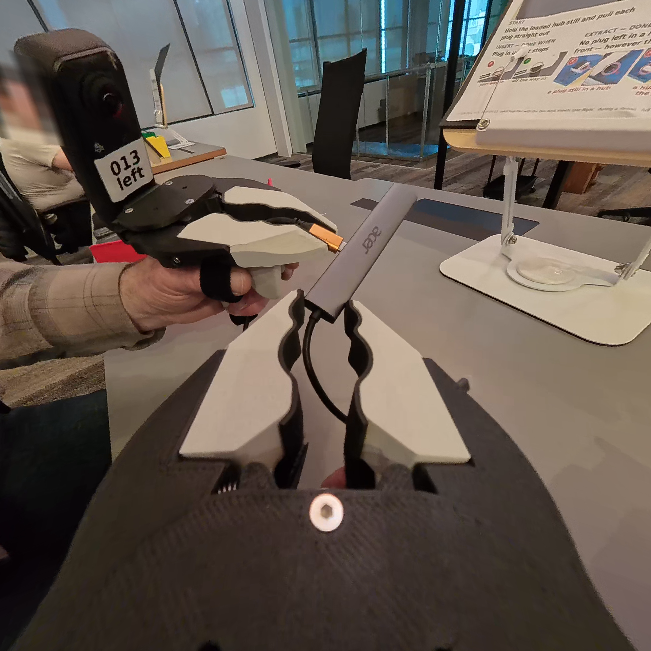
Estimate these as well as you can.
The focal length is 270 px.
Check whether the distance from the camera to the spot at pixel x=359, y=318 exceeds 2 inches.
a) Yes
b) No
a
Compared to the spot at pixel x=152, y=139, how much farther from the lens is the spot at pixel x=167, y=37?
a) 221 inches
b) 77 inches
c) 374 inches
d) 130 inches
b
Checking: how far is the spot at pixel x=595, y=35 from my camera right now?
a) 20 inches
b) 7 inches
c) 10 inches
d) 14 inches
c
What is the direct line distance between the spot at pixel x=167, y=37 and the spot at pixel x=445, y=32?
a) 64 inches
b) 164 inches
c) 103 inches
b
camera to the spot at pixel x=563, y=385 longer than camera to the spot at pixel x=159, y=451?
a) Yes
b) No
a
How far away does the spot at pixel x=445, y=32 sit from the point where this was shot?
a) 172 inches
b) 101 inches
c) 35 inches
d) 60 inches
a
